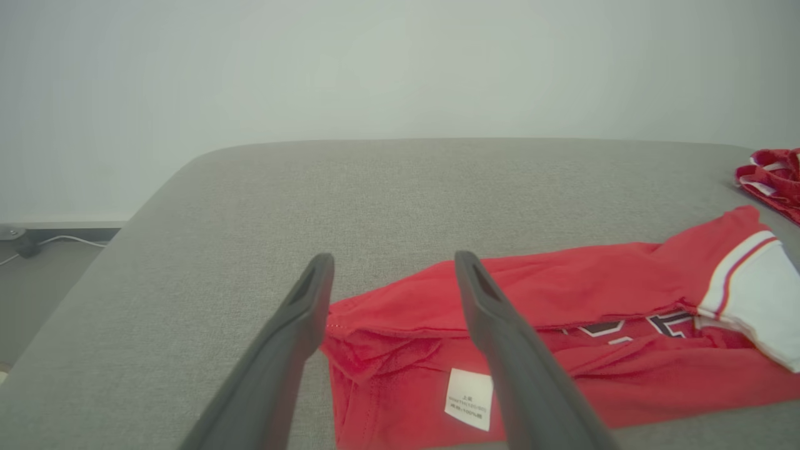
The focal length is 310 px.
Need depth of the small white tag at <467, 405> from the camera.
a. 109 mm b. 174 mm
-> b.
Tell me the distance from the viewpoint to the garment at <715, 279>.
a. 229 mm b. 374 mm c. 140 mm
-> a.
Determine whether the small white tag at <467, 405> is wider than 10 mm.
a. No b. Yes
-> b.
